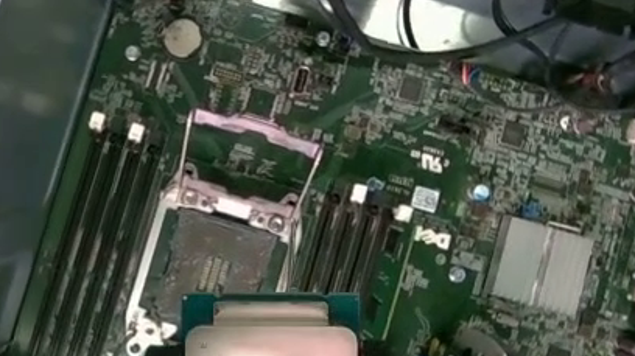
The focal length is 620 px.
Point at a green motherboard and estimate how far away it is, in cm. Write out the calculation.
Position in the image: (492, 219)
Edges: (61, 179), (626, 317)
Span in the image = √((626 - 61)² + (317 - 179)²) = 582 px
Actual span ≈ 30.0 cm
Depth = focal length · actual span / span in the image = 620 · 30.0 / 582 = 32.0 cm
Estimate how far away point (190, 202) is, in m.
0.313
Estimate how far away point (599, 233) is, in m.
0.318
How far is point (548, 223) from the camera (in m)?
0.313
